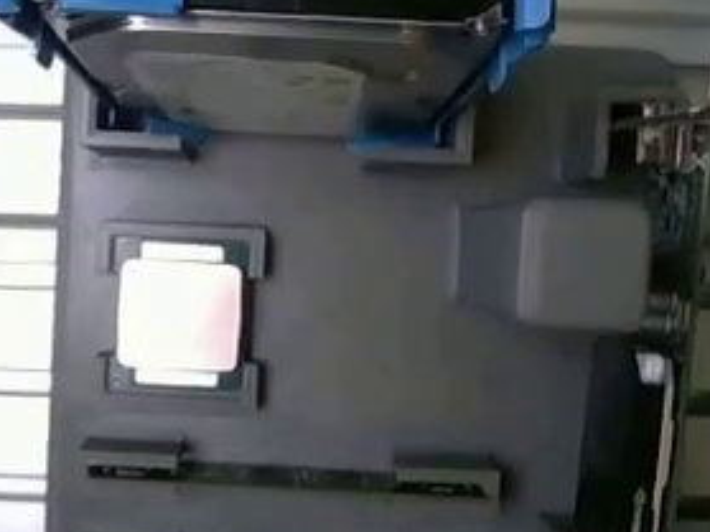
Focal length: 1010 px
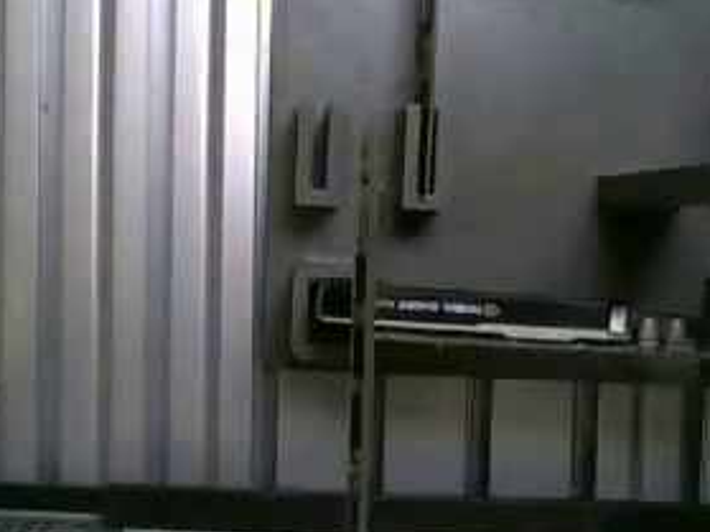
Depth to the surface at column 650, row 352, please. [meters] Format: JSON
{"answer_m": 0.292}

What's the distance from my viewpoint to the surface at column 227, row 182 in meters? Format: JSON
{"answer_m": 0.360}

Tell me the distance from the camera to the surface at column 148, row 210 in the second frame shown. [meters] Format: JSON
{"answer_m": 0.358}

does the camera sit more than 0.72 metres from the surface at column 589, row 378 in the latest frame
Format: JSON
{"answer": false}

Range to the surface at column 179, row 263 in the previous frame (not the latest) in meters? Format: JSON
{"answer_m": 0.340}

